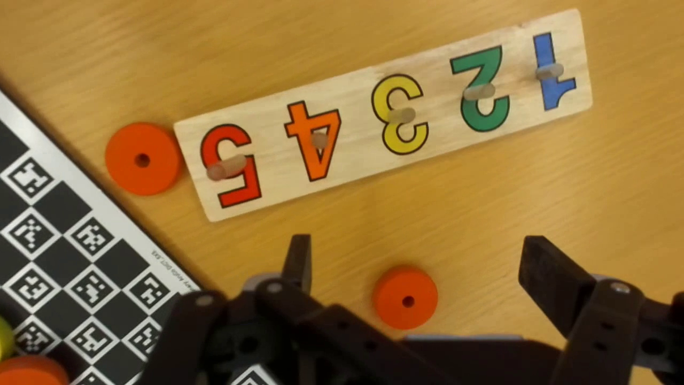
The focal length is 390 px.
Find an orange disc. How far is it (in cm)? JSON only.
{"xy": [143, 153], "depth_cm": 19.3}
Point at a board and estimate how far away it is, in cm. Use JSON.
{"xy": [262, 129], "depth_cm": 19.5}
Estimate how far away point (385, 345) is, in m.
0.085
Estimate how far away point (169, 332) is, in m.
0.095
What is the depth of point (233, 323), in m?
0.109
